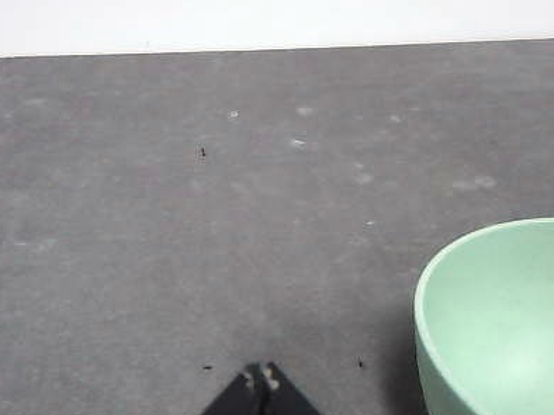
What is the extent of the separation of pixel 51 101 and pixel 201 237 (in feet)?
0.992

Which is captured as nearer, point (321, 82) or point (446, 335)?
point (446, 335)

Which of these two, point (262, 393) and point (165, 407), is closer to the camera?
point (262, 393)

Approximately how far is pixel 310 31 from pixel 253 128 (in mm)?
271

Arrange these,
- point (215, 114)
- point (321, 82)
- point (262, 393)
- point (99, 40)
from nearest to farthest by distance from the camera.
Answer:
point (262, 393) < point (215, 114) < point (321, 82) < point (99, 40)

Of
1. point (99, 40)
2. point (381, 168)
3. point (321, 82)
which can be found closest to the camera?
point (381, 168)

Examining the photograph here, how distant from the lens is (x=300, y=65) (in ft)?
2.385

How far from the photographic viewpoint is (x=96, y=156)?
0.513 m

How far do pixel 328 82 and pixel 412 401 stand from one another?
445mm

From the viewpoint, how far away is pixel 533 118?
0.581 metres

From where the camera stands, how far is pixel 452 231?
1.350 ft

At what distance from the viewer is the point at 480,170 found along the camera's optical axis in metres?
0.489

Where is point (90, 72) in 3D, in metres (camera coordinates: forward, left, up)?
(0.705, 0.203, 0.147)

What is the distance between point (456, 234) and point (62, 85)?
1.464 feet

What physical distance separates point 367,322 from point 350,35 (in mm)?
537

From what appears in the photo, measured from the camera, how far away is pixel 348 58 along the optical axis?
0.748m

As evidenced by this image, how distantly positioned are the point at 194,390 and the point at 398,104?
1.327 ft

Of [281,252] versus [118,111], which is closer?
[281,252]

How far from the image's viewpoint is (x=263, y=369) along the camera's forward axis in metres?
0.127

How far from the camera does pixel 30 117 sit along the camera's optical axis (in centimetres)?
58.9

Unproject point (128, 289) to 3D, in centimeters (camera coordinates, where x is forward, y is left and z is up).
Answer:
(35.6, 8.4, -4.6)

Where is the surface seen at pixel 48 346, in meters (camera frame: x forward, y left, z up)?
(0.313, 0.114, -0.070)

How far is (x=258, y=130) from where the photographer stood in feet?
1.839
